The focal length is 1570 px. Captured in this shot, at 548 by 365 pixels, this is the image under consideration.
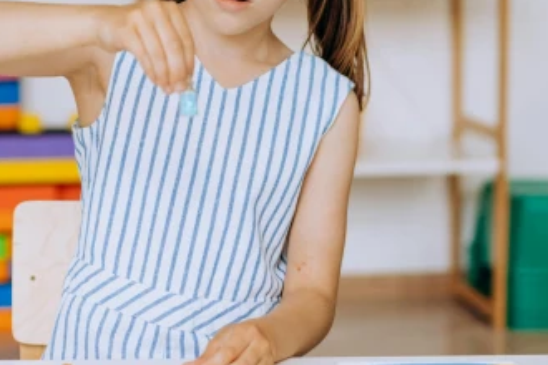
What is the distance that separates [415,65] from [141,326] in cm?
235

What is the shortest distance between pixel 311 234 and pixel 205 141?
15cm

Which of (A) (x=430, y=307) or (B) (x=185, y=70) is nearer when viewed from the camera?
(B) (x=185, y=70)

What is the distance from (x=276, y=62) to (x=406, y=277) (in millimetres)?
2248

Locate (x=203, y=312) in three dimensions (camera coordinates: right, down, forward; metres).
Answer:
(-0.07, 0.13, 1.58)

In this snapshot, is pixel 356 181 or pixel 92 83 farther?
pixel 356 181

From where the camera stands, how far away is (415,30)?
12.5ft

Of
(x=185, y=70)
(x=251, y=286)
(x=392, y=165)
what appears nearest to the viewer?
(x=185, y=70)

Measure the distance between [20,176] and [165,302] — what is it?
1.92 metres

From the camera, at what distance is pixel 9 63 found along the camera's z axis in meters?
1.43

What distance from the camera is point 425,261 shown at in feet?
12.8

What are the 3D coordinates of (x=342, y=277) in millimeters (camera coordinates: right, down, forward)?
(167, 232, 3824)

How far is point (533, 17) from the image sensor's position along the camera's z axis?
3882 mm

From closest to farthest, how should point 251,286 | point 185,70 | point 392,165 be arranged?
1. point 185,70
2. point 251,286
3. point 392,165

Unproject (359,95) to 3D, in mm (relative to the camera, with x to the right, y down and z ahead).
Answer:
(92, -95, 1704)

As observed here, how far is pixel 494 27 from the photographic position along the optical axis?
3.85 meters

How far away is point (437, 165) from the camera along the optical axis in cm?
350

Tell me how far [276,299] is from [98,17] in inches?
18.4

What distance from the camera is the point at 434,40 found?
3833 mm

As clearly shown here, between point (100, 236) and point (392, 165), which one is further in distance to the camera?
point (392, 165)

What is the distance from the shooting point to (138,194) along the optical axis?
5.33 ft

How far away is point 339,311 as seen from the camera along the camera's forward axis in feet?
12.2

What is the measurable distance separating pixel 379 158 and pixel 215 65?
1.95 metres
